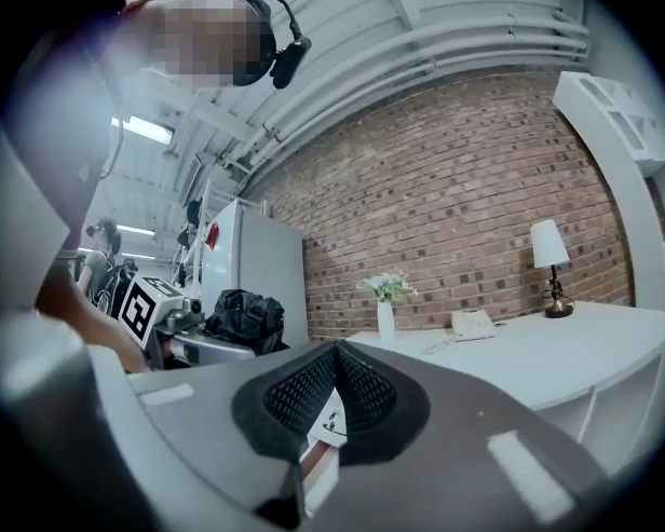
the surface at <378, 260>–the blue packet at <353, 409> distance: not found
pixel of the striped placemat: no striped placemat visible
flower vase (x, y): <387, 315>
